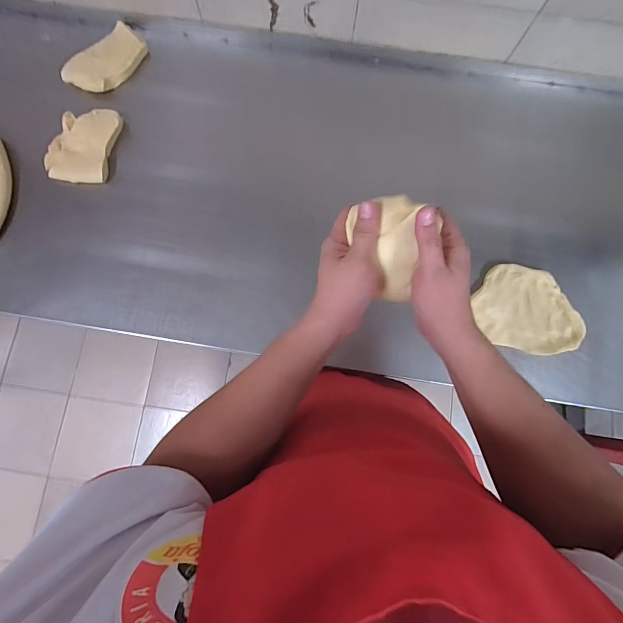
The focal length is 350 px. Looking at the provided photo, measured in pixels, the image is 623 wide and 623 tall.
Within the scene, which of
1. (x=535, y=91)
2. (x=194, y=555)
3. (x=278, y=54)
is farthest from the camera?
(x=278, y=54)

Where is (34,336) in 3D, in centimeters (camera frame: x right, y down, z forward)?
(-113.4, 10.1, 141.3)

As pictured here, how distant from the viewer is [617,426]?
57.25 inches

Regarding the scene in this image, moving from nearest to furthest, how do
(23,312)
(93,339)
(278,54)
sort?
(23,312) < (278,54) < (93,339)

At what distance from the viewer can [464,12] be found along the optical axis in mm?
606

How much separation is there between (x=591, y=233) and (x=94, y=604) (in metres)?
0.851

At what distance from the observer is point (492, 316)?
0.599 metres

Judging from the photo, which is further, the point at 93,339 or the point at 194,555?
the point at 93,339

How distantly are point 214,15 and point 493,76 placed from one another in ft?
1.859

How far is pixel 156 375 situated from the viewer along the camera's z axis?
1.407 meters

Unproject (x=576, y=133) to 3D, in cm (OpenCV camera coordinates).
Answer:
(51.2, -34.5, 67.1)

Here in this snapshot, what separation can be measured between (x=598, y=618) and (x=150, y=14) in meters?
1.039

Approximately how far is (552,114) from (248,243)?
0.643 m

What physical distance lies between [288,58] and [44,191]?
0.588 m

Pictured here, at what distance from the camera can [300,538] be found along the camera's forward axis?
19.1 centimetres

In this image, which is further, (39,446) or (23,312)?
(39,446)

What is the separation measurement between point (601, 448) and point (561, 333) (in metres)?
0.972

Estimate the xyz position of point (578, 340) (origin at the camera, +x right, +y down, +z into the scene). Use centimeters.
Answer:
(44.3, 4.7, 58.9)

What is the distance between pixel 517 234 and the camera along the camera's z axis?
0.644 metres

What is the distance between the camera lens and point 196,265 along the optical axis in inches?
24.38

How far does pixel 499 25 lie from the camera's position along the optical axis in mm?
613

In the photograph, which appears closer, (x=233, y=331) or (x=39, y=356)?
(x=233, y=331)

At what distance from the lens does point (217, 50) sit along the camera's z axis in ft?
2.433
